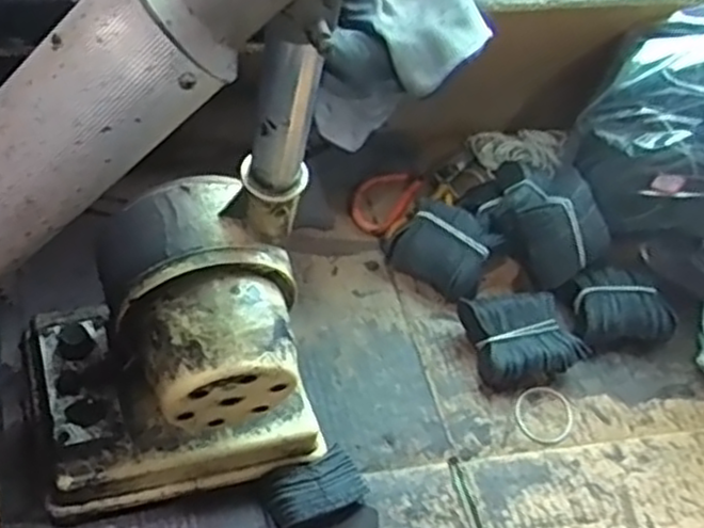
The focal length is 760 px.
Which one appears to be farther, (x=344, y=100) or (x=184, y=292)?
(x=344, y=100)

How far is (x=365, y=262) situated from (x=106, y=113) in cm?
46.6

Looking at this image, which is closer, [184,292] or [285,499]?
[184,292]

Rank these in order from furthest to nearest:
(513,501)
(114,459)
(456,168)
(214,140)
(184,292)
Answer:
1. (456,168)
2. (214,140)
3. (513,501)
4. (114,459)
5. (184,292)

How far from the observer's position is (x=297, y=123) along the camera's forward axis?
421 mm

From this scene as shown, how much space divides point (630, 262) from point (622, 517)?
0.907 ft

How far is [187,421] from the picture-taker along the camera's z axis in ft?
1.598

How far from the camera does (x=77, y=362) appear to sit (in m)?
0.545

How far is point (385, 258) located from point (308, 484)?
25.5 centimetres

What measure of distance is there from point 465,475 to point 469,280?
184 mm

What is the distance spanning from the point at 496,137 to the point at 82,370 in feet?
1.717

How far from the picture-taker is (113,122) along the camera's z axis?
12.03 inches

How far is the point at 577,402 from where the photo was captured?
716 mm

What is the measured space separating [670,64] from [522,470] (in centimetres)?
36.9

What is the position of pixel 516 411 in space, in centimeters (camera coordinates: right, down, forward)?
(13.8, 13.1, 69.8)

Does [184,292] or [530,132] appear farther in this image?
[530,132]

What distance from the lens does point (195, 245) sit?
0.464 metres

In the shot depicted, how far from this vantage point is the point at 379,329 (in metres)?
0.712

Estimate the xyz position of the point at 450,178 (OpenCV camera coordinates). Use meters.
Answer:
(0.095, -0.086, 0.834)

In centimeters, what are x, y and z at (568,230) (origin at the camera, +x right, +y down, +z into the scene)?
(18.5, -2.7, 73.3)

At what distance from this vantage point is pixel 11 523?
532 mm

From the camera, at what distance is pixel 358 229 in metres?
0.769

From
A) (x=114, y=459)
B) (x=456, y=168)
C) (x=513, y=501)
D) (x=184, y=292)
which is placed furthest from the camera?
(x=456, y=168)
